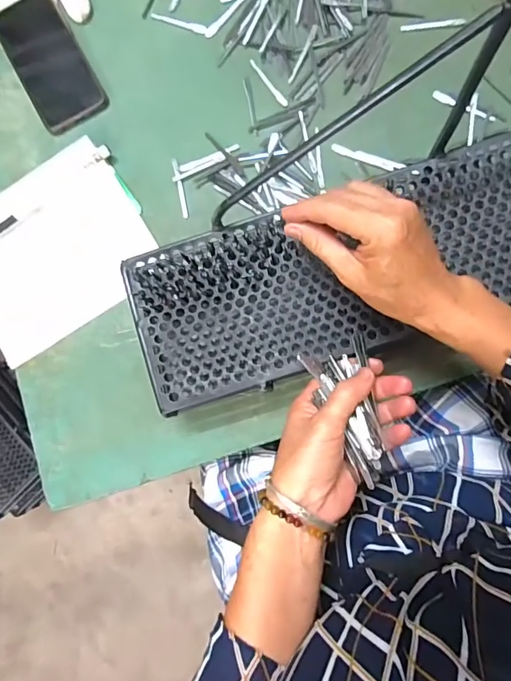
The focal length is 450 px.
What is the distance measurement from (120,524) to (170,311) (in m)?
0.856

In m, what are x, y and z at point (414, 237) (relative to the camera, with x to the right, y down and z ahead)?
(0.101, -0.066, 0.279)

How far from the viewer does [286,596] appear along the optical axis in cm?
30.5

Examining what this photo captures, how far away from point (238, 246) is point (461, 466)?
29.3 centimetres

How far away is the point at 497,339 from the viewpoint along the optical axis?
293 millimetres

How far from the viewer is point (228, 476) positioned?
19.18 inches

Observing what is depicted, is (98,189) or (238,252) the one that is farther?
(98,189)

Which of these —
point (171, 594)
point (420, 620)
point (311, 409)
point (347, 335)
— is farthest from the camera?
point (171, 594)

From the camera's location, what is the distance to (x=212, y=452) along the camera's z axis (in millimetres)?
453

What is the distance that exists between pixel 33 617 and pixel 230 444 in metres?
0.986

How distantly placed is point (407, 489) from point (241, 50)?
0.497 metres

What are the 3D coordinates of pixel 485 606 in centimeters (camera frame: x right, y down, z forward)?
(12.4, 14.4, 24.5)

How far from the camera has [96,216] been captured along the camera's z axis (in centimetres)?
48.6

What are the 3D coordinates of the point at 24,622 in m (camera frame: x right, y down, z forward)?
(-0.541, 0.660, 1.115)

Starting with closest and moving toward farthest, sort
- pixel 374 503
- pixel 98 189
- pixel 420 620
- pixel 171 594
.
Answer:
pixel 420 620 < pixel 374 503 < pixel 98 189 < pixel 171 594

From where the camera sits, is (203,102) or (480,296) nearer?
(480,296)

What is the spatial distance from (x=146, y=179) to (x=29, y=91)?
0.174 m

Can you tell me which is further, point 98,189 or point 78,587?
point 78,587

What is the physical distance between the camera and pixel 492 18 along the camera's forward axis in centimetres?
23.7

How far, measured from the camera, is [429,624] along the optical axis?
257 mm

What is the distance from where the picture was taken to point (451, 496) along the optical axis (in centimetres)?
38.4

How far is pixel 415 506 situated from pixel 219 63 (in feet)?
1.633

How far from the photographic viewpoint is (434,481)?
427 millimetres
